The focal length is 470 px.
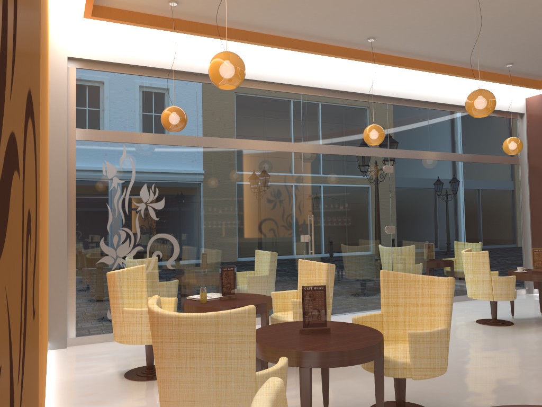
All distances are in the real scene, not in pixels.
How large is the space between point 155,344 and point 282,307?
287 cm

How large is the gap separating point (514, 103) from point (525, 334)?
5035mm

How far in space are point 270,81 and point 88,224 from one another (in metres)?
3.22

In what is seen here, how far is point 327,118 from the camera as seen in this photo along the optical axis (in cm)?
735

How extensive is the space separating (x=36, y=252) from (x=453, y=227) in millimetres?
7869

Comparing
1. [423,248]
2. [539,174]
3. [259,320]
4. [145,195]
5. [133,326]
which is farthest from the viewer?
[539,174]

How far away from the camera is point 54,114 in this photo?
562 centimetres

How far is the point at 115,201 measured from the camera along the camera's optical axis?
5943 mm

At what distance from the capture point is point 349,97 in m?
7.53

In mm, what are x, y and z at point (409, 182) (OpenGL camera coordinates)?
(2349, 355, -7965)

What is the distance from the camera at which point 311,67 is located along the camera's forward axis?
7.16 m

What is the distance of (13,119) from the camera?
2.11ft

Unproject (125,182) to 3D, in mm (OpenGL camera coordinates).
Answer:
(-1865, 267, -6004)

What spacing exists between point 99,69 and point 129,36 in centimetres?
58

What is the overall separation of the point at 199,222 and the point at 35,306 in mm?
4894

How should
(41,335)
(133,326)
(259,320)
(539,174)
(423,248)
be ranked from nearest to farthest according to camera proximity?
(41,335) → (133,326) → (259,320) → (423,248) → (539,174)

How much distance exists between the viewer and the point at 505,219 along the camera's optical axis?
890 cm

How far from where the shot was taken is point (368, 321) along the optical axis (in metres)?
3.74

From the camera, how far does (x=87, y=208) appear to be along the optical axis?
5800 millimetres

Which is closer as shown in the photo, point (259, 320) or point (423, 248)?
point (259, 320)

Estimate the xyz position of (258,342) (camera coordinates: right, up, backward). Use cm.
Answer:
(-8, -86, -291)

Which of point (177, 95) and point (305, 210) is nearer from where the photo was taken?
point (177, 95)

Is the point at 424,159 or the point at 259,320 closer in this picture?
the point at 259,320
